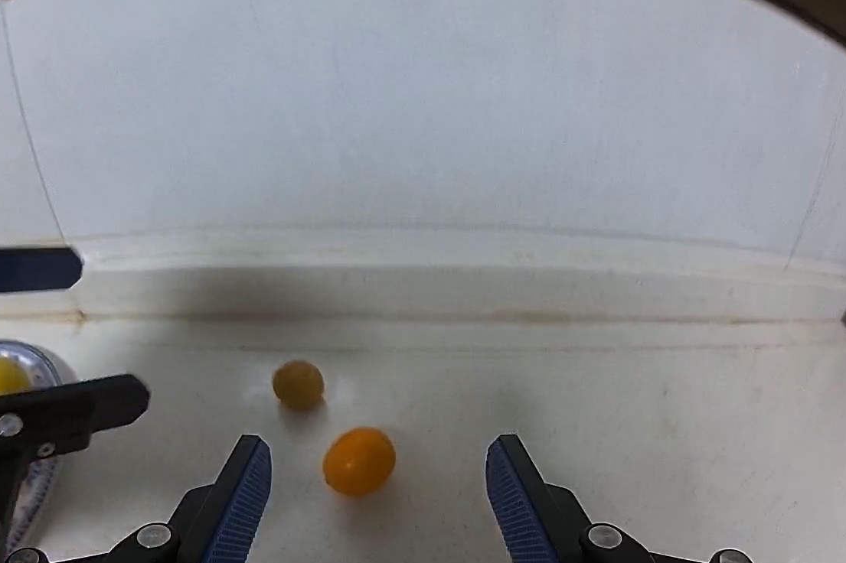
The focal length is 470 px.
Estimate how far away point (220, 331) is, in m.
0.302
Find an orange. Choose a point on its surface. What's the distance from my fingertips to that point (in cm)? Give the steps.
Where the fingertips would meet: at (382, 446), depth ≈ 12.9 cm
Orange: at (360, 459), depth ≈ 20.2 cm
Ahead = object depth - fingertip depth = 20.2 - 12.9 = 7.3 cm
Right of the fingertips ≈ -0.9 cm
Down from the fingertips ≈ 2.6 cm
Straight-line distance = sqrt(ahead^2 + right^2 + down^2) = sqrt(7.3^2 + (-0.9)^2 + 2.6^2) = 7.8 cm
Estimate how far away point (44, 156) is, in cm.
24.1
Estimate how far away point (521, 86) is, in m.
0.222
